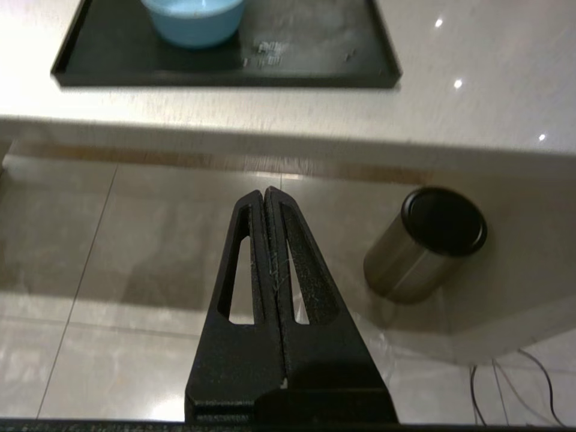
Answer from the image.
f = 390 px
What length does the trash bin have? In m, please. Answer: It comes to about 0.357 meters.
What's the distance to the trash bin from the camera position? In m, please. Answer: About 0.932 meters from the camera.
